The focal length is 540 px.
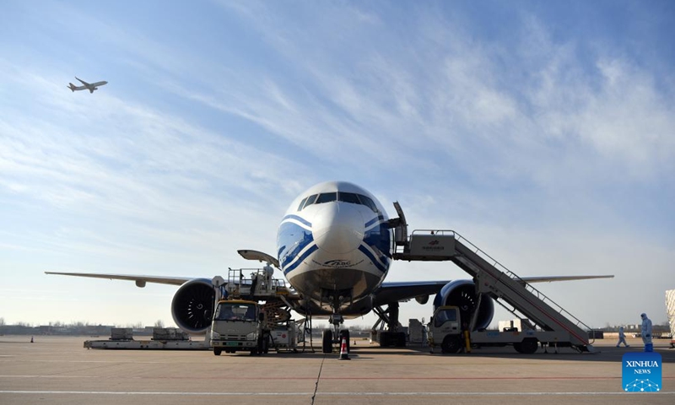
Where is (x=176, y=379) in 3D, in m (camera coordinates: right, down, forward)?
(-2.50, 2.74, 8.34)

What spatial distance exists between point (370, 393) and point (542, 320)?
1261 cm

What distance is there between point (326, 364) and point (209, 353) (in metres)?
6.56

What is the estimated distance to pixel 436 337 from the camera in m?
17.2

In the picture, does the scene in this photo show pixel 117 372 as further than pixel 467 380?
Yes

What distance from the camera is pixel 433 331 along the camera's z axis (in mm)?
17266

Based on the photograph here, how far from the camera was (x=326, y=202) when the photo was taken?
1479cm

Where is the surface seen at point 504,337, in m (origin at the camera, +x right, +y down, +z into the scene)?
(5.15, 4.16, 16.61)

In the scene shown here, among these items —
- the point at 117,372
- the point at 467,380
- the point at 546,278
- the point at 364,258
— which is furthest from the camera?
the point at 546,278

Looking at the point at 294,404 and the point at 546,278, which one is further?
the point at 546,278

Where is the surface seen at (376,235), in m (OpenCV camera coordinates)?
(1.11, 0.94, 15.18)

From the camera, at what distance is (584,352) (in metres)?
18.2

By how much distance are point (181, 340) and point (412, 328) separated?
11.0 metres

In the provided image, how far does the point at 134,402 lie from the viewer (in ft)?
19.2

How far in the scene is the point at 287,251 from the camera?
51.8ft

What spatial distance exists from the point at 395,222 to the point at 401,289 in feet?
16.2

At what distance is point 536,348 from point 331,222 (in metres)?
8.16

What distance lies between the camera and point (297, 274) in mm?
15211

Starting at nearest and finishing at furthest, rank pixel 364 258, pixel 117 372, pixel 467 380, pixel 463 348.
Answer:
pixel 467 380 → pixel 117 372 → pixel 364 258 → pixel 463 348

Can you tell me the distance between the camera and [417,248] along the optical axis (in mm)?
18438

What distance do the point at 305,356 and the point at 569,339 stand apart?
336 inches

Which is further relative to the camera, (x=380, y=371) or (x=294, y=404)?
(x=380, y=371)

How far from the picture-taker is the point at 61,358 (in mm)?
14227
